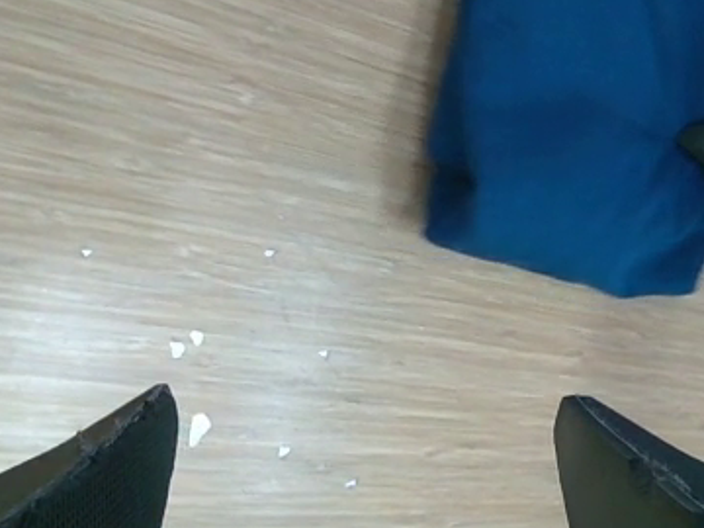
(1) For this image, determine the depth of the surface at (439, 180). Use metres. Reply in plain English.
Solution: Its depth is about 0.396 metres.
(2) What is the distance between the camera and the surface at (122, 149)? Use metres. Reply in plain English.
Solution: Maybe 0.332 metres.
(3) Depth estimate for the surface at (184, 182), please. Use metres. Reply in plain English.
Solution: Somewhere near 0.345 metres.
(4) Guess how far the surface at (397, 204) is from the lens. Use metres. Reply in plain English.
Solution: Depth: 0.393 metres.
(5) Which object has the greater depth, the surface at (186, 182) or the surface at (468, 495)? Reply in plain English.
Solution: The farther one is the surface at (468, 495).
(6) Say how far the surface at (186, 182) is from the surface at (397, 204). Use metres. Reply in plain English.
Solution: It's about 0.108 metres.
